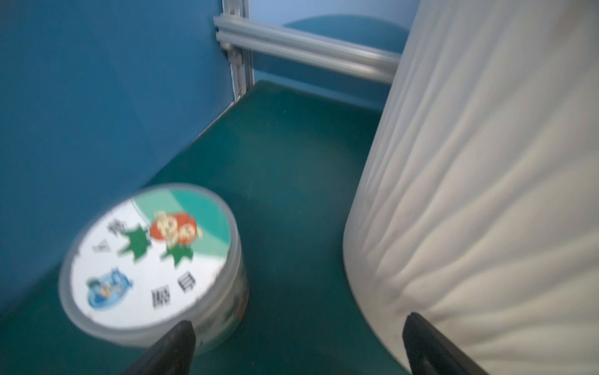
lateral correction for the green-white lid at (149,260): 69 mm to the left.
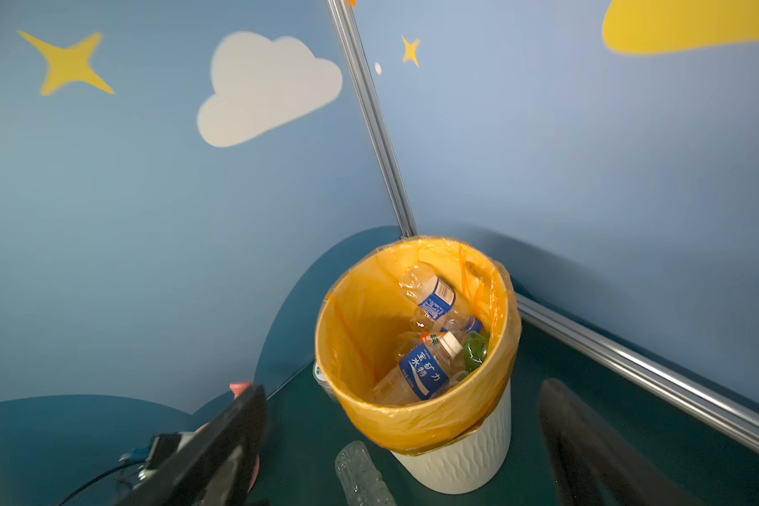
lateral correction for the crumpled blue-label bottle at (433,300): 60 mm to the right.
